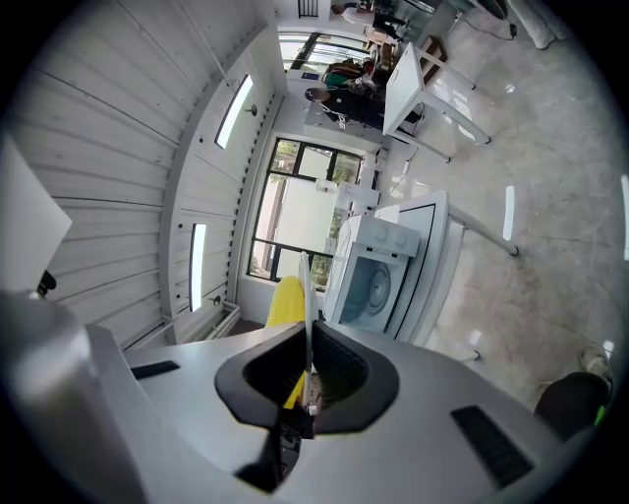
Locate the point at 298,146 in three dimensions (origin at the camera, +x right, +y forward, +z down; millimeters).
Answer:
(-403, 3308, -2632)

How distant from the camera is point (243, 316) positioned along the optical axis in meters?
3.556

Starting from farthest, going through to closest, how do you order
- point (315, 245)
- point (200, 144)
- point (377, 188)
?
point (315, 245), point (377, 188), point (200, 144)

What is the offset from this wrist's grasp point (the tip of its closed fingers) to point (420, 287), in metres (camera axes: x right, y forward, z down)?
(0.388, 0.357, 0.082)

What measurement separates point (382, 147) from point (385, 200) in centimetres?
131.7

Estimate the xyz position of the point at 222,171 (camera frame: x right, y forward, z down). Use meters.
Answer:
(-1.582, 2.163, -1.358)

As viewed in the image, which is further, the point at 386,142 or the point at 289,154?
the point at 289,154

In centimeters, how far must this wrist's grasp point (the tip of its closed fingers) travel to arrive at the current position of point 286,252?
359.4

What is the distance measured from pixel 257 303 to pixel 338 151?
4.364 meters

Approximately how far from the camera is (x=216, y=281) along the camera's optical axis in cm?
283.9

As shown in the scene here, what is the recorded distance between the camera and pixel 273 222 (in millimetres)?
3542

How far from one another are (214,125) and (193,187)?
0.977 m

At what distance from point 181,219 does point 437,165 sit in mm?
3247

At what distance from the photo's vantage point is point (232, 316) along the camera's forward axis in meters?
3.005

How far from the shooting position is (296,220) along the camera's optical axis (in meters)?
3.539

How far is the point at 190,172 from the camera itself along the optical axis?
148.7 centimetres

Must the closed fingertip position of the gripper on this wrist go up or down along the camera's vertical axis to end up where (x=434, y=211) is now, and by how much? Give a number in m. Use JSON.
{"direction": "up", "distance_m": 0.197}

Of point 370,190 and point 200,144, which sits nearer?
point 200,144

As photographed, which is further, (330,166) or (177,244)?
(330,166)

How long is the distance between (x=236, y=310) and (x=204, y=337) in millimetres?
939

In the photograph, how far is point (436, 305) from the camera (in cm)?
52.7

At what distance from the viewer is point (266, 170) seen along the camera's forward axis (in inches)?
131.00

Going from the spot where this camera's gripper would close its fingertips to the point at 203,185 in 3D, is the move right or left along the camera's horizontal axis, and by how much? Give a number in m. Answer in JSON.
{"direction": "left", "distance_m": 1.648}

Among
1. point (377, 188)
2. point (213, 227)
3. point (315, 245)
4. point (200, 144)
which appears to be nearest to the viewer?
point (200, 144)

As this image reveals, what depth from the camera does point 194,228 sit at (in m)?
1.484

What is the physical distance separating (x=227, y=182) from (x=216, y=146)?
2.374 feet

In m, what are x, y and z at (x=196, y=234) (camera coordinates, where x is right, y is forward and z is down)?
(-1.423, 1.517, -0.189)
